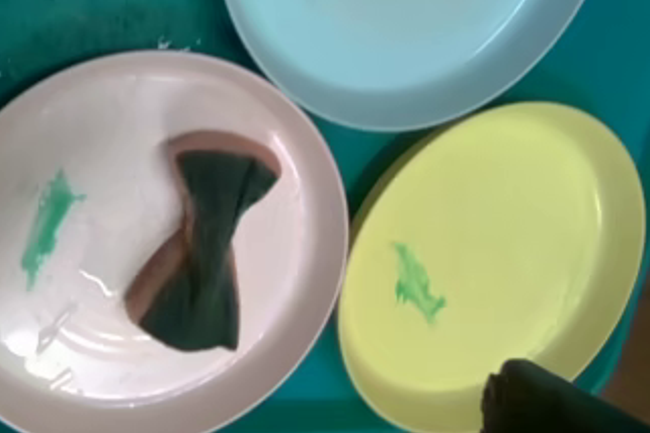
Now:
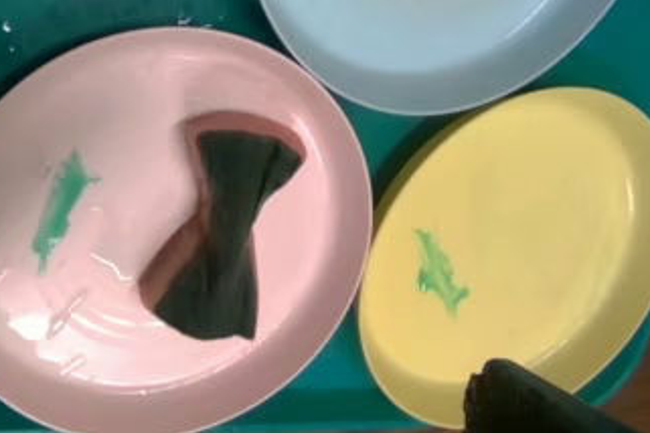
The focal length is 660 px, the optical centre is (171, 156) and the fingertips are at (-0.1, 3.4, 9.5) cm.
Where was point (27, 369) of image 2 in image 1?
[17, 384]
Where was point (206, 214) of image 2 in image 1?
[188, 229]
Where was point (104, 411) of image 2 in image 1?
[93, 424]
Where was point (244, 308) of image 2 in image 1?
[226, 320]
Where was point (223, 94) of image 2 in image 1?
[202, 114]
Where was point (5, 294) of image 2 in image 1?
out of view
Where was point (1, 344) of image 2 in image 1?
out of view
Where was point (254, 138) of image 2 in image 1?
[231, 156]
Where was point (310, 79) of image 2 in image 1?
[284, 99]
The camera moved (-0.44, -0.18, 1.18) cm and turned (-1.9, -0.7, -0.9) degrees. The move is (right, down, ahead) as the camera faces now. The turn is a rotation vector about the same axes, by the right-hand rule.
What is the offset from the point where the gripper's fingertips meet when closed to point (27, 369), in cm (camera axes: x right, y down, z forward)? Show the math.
Match in image 1: (17, 384)
Lens distortion: small
With the camera's turn undone = (17, 384) rotated by (1.9, 0.7, 0.9) degrees = (24, 357)
Parallax in y = 357 - 369 = -12 px
Pixels from centre = 357 - 156 = 201 px
Depth = (focal length * move down - pixels from centre * move ahead) / parallax = (660 * (-0.18) - 201 * 1.18) / (-12) = (-118.8 - 237.18) / (-12) = -355.98 / (-12) = 29.7 cm
Right of the camera = (x - centre x) * depth / focal length = (27 - 171) * 29.7 / 660 = -6.5 cm
Down from the camera = (y - centre y) * depth / focal length = (369 - 156) * 29.7 / 660 = 9.6 cm
From the fingertips = (right, down, depth) - fingertips = (-6.5, 9.6, 29.7) - (-0.1, 3.4, 9.5) = (-6.4, 6.2, 20.2) cm
Between the fingers? no
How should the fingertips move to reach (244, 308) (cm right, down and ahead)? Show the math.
Match in image 1: (226, 320)
Lens distortion: small
With the camera's turn undone = (226, 320) rotated by (1.9, 0.7, 0.9) degrees = (231, 298)
Parallax in x = 231 - 244 = -13 px
Pixels from centre = 231 - 171 = 60 px
Depth = (focal length * move right - pixels from centre * move ahead) / parallax = (660 * (-0.44) - 60 * 1.18) / (-13) = (-290.4 - 70.8) / (-13) = -361.2 / (-13) = 27.8 cm
Right of the camera = (x - centre x) * depth / focal length = (244 - 171) * 27.8 / 660 = 3.1 cm
Down from the camera = (y - centre y) * depth / focal length = (308 - 156) * 27.8 / 660 = 6.4 cm
From the fingertips = (right, down, depth) - fingertips = (3.1, 6.4, 27.8) - (-0.1, 3.4, 9.5) = (3.2, 3.0, 18.3) cm
Between the fingers? no
